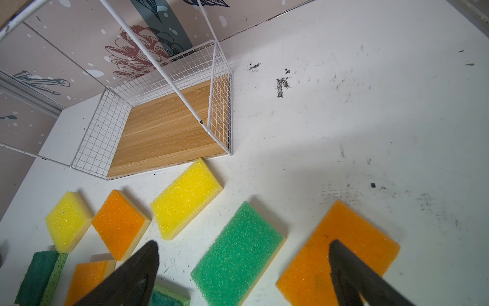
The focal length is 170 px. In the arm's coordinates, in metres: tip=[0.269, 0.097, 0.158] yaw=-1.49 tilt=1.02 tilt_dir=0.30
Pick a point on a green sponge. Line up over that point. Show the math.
Green sponge: pixel (226, 273)
Spot straight below the gripper: (282, 251)
Error right in the image ≈ -0.068 m
Error up in the image ≈ -0.022 m
Image right, in the arm's axes = (cos(yaw), sin(yaw)) = (cos(-1.49), sin(-1.49)) = (0.081, -0.997)
Image up, in the arm's axes = (-sin(yaw), cos(yaw)) = (0.997, 0.081)
Move = error right × image right + error up × image up = -0.068 × (0.081, -0.997) + (-0.022) × (0.997, 0.081) = (-0.027, 0.066) m
New position = tip + move = (0.269, 0.097) + (-0.027, 0.066) = (0.242, 0.163) m
Distance to move = √((-0.027)² + 0.066²) = 0.071 m
Already lined up (within 0.02 m)? 0.071 ≥ 0.02, so no
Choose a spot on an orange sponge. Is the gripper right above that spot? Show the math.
Orange sponge: pixel (121, 223)
Spot straight below the gripper: (282, 251)
Error right in the image ≈ -0.279 m
Error up in the image ≈ 0.045 m
Image right, in the arm's axes = (cos(yaw), sin(yaw)) = (cos(-1.49), sin(-1.49)) = (0.081, -0.997)
Image up, in the arm's axes = (-sin(yaw), cos(yaw)) = (0.997, 0.081)
Move = error right × image right + error up × image up = -0.279 × (0.081, -0.997) + 0.045 × (0.997, 0.081) = (0.022, 0.282) m
New position = tip + move = (0.269, 0.097) + (0.022, 0.282) = (0.291, 0.379) m
Distance to move = √(0.022² + 0.282²) = 0.283 m
Lined up (within 0.02 m)? 0.283 ≥ 0.02, so no
